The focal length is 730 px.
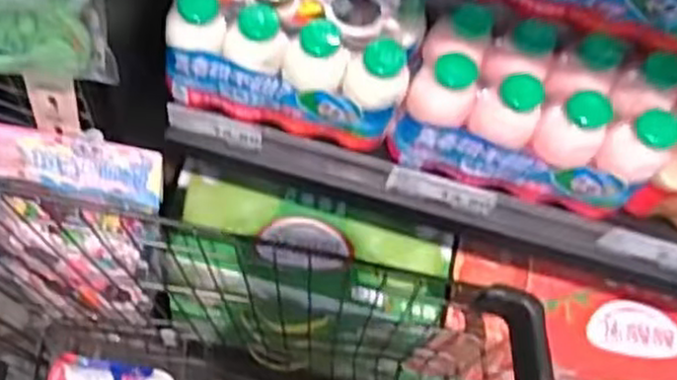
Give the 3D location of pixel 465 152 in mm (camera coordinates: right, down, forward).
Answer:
(103, -31, 644)

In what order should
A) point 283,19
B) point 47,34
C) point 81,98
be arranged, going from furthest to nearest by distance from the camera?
point 283,19
point 81,98
point 47,34

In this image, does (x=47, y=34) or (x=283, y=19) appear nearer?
(x=47, y=34)

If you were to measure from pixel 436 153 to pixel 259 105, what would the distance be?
0.161 metres

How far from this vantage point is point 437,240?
91.0 centimetres

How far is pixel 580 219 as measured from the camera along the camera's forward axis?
0.682m

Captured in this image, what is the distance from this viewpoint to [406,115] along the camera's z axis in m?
0.644

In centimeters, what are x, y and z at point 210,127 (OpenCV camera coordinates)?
(-12.2, -5.8, 67.6)

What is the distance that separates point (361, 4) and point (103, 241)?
311 mm

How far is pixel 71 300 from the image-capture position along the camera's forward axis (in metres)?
0.818

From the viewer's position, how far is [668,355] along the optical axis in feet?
2.895

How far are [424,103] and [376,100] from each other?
4.0 centimetres

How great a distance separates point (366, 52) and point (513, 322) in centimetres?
27.0

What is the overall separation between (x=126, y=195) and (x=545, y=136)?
1.162ft

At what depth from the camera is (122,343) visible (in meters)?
0.874

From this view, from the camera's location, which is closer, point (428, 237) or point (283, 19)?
point (283, 19)

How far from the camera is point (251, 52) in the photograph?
24.32 inches

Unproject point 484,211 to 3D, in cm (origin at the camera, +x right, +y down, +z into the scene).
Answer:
(12.8, 2.1, 68.9)

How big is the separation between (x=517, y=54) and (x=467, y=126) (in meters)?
0.072

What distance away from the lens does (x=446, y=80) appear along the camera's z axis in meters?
0.609

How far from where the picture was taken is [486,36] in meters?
0.639

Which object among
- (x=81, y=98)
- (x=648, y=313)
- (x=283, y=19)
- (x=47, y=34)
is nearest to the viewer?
(x=47, y=34)
